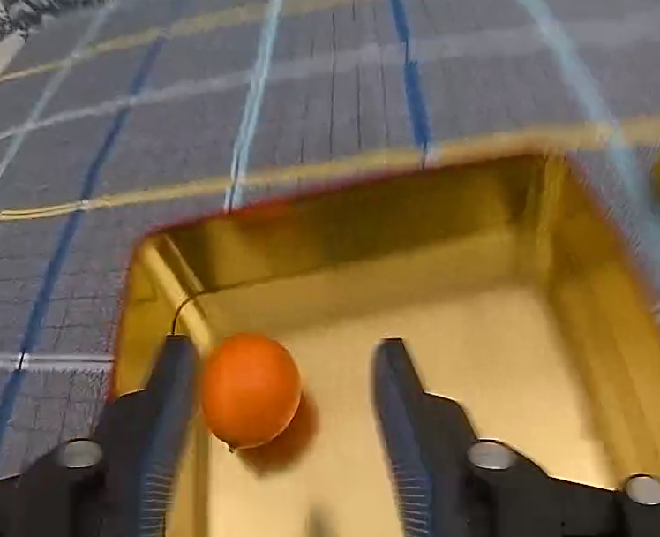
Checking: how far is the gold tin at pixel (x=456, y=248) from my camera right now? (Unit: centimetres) 22.2 centimetres.
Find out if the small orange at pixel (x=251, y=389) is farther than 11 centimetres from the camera Yes.
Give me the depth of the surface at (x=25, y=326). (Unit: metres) 0.242 metres.
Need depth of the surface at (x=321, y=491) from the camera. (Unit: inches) 6.8 inches.
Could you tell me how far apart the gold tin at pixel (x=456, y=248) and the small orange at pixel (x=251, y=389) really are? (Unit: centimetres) 10.6 centimetres.
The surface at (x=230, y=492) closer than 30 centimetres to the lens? Yes.
